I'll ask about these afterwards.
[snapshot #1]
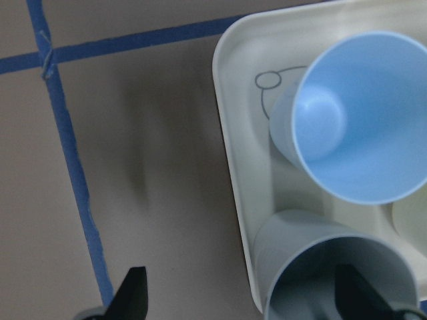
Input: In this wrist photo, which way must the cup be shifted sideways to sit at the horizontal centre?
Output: Left.
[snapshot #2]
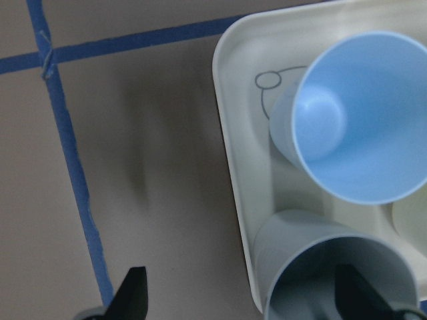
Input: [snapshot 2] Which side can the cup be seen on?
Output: Right.
